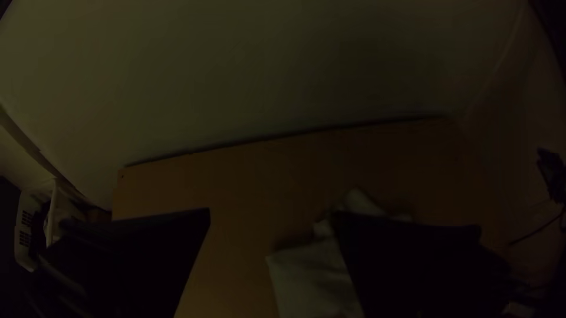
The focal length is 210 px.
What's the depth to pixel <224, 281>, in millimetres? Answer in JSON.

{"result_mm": 342}

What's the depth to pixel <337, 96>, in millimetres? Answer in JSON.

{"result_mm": 462}

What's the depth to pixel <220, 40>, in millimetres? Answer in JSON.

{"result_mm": 291}

